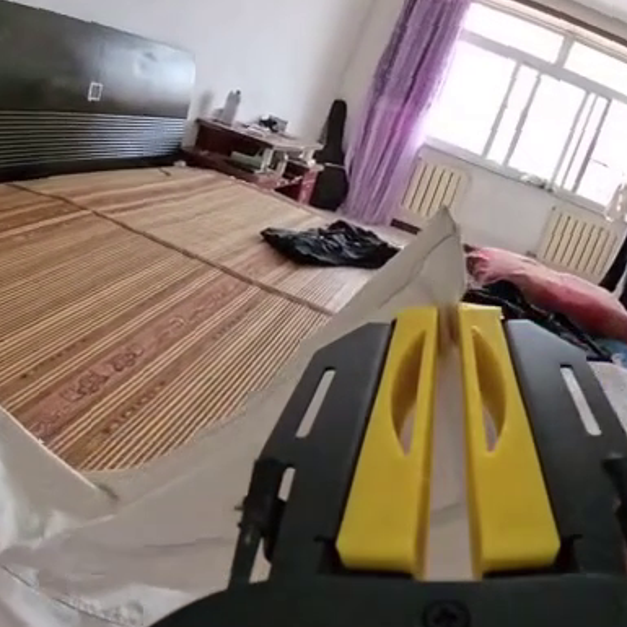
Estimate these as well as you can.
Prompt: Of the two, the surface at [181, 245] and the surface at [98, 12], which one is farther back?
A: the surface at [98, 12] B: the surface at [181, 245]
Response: A

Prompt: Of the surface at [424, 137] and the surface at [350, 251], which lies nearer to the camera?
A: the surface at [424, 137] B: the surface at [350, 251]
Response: B

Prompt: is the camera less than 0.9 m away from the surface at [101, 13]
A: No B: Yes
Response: A

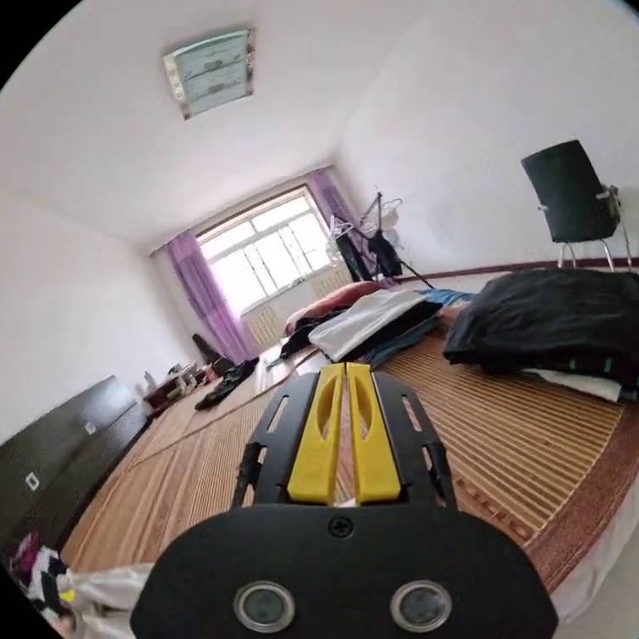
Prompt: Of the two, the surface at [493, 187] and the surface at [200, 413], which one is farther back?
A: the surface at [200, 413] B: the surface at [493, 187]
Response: B

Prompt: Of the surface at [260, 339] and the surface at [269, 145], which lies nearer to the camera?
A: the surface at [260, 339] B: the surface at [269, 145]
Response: B

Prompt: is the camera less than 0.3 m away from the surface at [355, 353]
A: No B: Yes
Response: A

